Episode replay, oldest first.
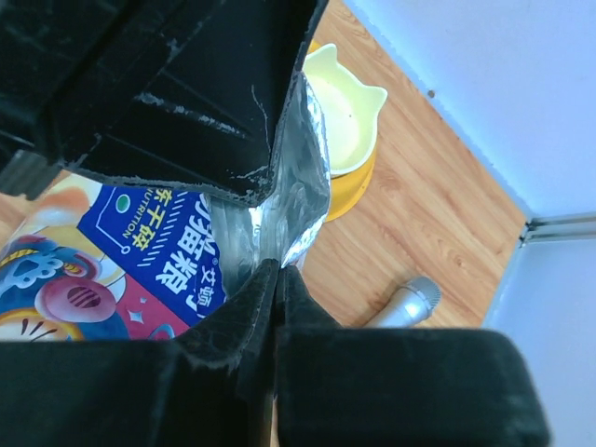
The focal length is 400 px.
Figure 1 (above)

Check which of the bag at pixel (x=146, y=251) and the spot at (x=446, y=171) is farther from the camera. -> the spot at (x=446, y=171)
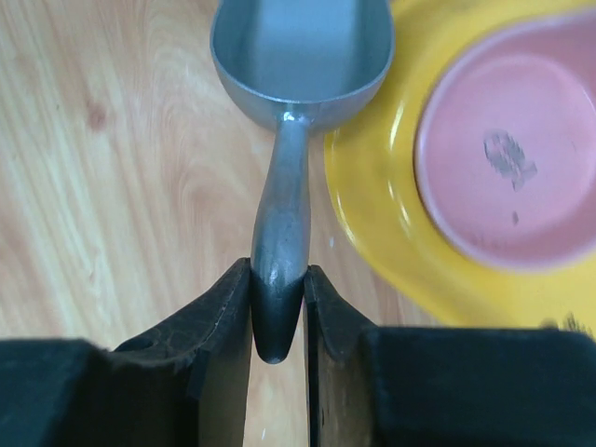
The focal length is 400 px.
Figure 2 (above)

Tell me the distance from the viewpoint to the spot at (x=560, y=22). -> 190 millimeters
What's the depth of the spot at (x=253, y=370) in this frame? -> 274 millimeters
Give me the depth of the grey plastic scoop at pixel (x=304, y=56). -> 184 millimeters
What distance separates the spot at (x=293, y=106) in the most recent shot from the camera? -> 159 millimeters
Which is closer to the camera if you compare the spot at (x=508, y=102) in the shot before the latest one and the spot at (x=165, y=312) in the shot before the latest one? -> the spot at (x=165, y=312) in the shot before the latest one
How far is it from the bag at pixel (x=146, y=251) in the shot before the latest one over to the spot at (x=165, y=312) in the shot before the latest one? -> 39 millimeters
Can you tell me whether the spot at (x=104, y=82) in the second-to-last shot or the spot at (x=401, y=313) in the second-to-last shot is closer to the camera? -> the spot at (x=104, y=82) in the second-to-last shot
